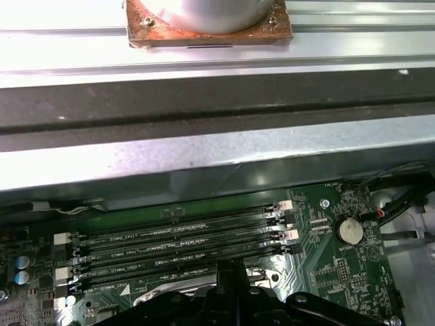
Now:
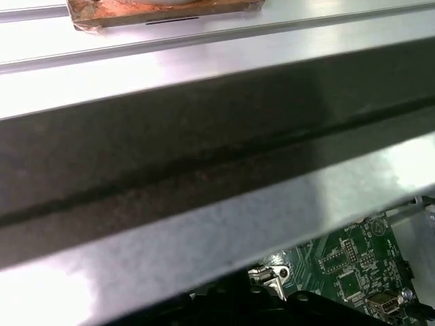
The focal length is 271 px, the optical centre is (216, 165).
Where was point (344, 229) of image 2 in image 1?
[339, 249]
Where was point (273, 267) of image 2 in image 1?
[266, 270]
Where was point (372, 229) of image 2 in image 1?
[367, 253]
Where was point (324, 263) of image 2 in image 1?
[315, 277]
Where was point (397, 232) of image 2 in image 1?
[395, 263]
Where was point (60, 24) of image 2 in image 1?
[118, 41]
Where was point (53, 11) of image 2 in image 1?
[114, 31]
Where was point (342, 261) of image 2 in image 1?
[334, 278]
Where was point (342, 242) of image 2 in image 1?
[336, 260]
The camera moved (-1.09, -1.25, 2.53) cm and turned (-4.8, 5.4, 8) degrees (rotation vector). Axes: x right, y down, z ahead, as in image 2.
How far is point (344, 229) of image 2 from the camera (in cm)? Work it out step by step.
In image 1: (339, 249)
Lens distortion: small
Corrected for the turn = (339, 249) rotated by (4.8, -5.4, -8) degrees = (316, 207)
Disparity in x = 316 − 344 = -28 px
Pixels from centre = 316 − 216 = 100 px
Depth = (focal length × move right − pixels from centre × move ahead) / disparity = (271 × (-1.09) − 100 × 2.53) / (-28) = (-295.39 − 253) / (-28) = -548.39 / (-28) = 19.6 cm
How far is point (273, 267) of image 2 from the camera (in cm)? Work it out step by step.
In image 1: (266, 270)
Lens distortion: small
Corrected for the turn = (266, 270) rotated by (4.8, -5.4, -8) degrees = (251, 238)
Disparity in y = 238 − 267 = -29 px
Pixels from centre = 238 − 165 = 73 px
Depth = (focal length × move down − pixels from centre × move ahead) / disparity = (271 × (-1.25) − 73 × 2.53) / (-29) = (-338.75 − 184.69) / (-29) = -523.44 / (-29) = 18.0 cm
